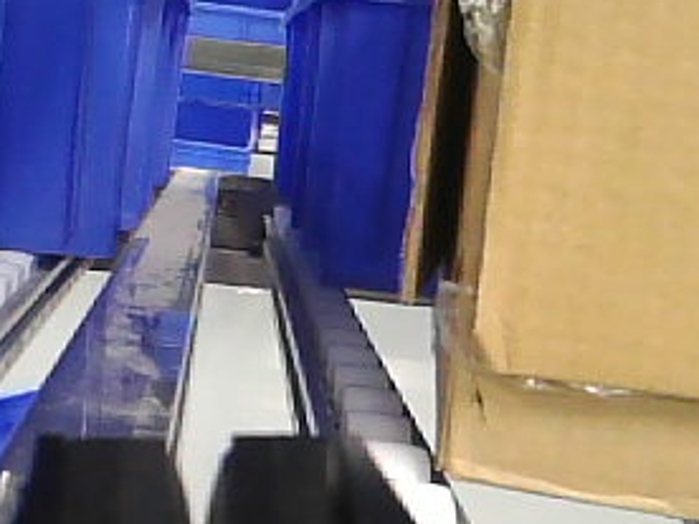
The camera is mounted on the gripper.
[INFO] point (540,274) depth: 36.0 centimetres
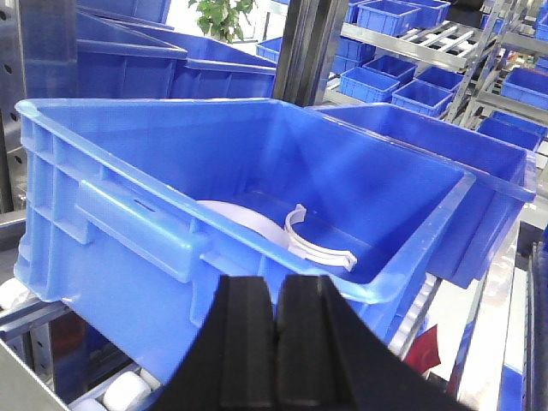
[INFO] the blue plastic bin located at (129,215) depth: 26.9 centimetres
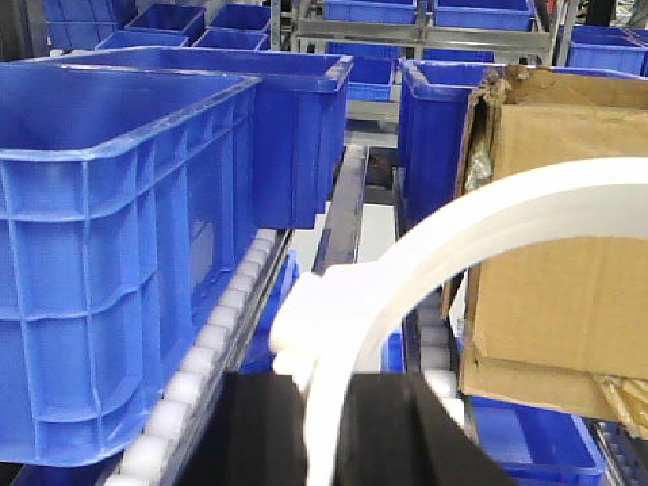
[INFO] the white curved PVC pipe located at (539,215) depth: 12.9 centimetres
